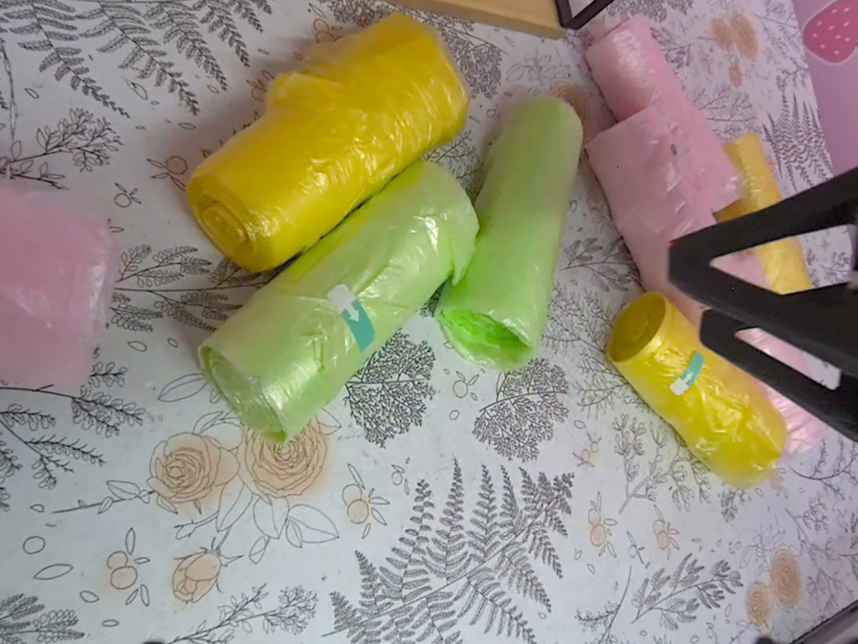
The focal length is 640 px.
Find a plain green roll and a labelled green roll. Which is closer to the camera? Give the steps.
Plain green roll: at (512, 232), depth ~ 33.7 cm
Labelled green roll: at (344, 297), depth ~ 26.9 cm
Compare the depths: 26.9 < 33.7
Closer: labelled green roll
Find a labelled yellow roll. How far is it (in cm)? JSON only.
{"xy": [695, 386], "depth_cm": 39.1}
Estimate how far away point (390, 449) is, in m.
0.31
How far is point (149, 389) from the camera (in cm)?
26.0
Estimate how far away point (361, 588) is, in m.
0.29
